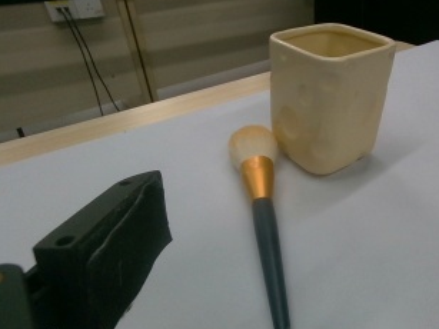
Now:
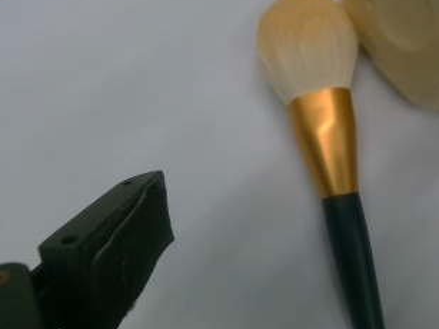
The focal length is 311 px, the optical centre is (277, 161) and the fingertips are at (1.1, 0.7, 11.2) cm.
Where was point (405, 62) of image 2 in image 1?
[297, 146]
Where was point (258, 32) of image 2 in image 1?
[229, 141]
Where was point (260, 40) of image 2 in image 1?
[230, 143]
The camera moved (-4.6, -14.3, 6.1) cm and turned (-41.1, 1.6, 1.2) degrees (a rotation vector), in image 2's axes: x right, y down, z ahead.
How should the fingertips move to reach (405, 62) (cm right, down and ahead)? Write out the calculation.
In image 1: (297, 146)
Lens distortion: small
Without the rotation = (297, 146) rotated by (41.1, -1.6, -1.2) degrees = (290, -138)
Parallax in y = -138 - 62 = -200 px
Pixels from centre = -138 - 161 = -299 px
Depth = (focal length * move down - pixels from centre * move ahead) / parallax = (311 * (-14.3) - (-299) * 6.1) / (-200) = (-4447.3 - (-1823.9)) / (-200) = -2623.4 / (-200) = 13.1 cm
Right of the camera = (x - centre x) * depth / focal length = (405 - 277) * 13.1 / 311 = 5.4 cm
Down from the camera = (y - centre y) * depth / focal length = (62 - 161) * 13.1 / 311 = -4.2 cm
From the fingertips = (right, down, depth) - fingertips = (5.4, -4.2, 13.1) - (1.1, 0.7, 11.2) = (4.3, -4.9, 1.9) cm
Is that point where the fingertips would close? no
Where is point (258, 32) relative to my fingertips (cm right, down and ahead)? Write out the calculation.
In image 1: (229, 141)
Lens distortion: small
Without the rotation = (229, 141) rotated by (41.1, -1.6, -1.2) degrees = (195, -147)
Parallax in y = -147 - 32 = -179 px
Pixels from centre = -147 - 161 = -308 px
Depth = (focal length * move down - pixels from centre * move ahead) / parallax = (311 * (-14.3) - (-308) * 6.1) / (-179) = (-4447.3 - (-1878.8)) / (-179) = -2568.5 / (-179) = 14.3 cm
Right of the camera = (x - centre x) * depth / focal length = (258 - 277) * 14.3 / 311 = -0.9 cm
Down from the camera = (y - centre y) * depth / focal length = (32 - 161) * 14.3 / 311 = -5.9 cm
From the fingertips = (right, down, depth) - fingertips = (-0.9, -5.9, 14.3) - (1.1, 0.7, 11.2) = (-2.0, -6.6, 3.1) cm
Is that point where the fingertips would close? no
